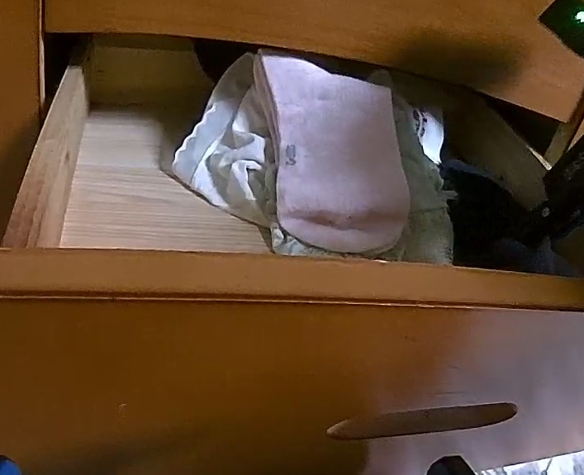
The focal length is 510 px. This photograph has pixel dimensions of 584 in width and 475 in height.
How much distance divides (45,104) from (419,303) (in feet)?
0.80

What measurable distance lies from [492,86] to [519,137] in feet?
0.29

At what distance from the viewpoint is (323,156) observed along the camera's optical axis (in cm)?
31.0

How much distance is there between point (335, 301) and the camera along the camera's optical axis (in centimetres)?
14.0

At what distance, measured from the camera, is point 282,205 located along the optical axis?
0.29 metres

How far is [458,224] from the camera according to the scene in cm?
34.6

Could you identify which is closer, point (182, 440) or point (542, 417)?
point (182, 440)

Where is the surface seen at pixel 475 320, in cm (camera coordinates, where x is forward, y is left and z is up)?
(15.9, -6.1, -2.6)

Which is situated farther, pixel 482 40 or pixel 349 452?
pixel 482 40

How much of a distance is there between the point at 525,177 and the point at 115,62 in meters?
0.34

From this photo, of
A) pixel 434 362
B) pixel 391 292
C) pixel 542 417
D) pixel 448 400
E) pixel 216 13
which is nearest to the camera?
pixel 391 292

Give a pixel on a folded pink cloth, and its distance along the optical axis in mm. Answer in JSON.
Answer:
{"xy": [329, 157], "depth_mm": 309}

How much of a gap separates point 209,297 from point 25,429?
92 mm

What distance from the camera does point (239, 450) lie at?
188 mm

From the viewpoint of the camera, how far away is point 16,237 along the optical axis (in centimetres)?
17.1

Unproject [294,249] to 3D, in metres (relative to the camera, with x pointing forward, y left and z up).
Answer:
(0.297, -0.001, -0.007)

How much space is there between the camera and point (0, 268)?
116mm

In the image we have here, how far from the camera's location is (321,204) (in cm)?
29.5
